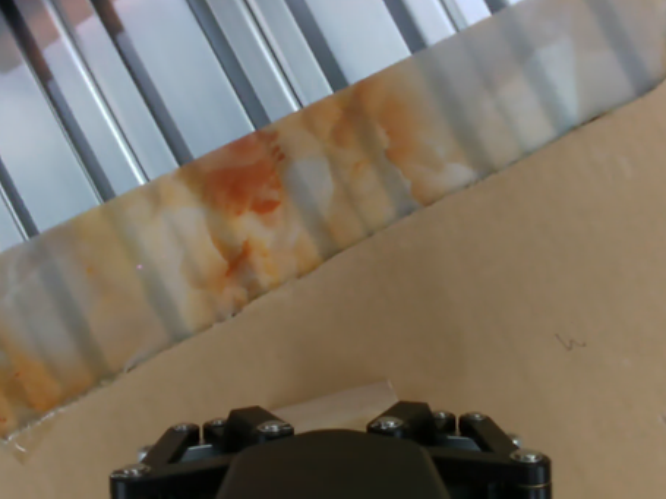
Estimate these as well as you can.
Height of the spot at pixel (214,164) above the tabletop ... 0.0 cm
